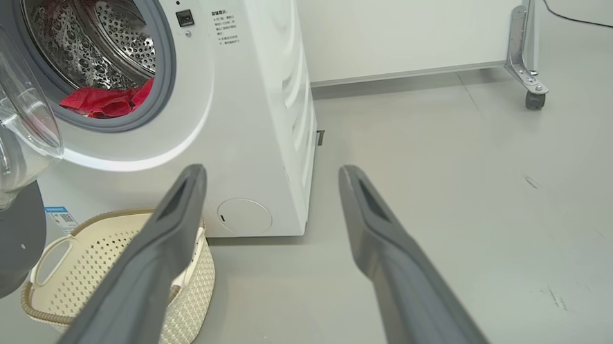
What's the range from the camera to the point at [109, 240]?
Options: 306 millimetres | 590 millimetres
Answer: 590 millimetres
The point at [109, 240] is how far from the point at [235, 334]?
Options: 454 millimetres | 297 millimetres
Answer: 297 millimetres
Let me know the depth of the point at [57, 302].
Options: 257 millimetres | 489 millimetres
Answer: 489 millimetres
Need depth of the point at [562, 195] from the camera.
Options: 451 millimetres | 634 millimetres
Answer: 634 millimetres
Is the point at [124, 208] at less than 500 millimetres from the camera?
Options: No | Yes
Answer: No
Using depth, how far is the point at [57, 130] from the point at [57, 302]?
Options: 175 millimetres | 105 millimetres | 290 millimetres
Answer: 290 millimetres
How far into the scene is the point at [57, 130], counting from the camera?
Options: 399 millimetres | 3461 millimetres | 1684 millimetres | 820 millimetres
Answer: 399 millimetres
